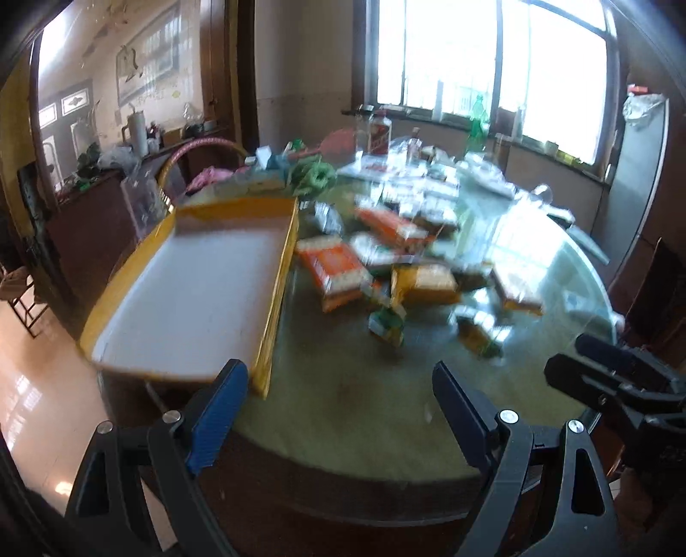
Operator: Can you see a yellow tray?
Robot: yes
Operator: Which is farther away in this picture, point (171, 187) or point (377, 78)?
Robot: point (377, 78)
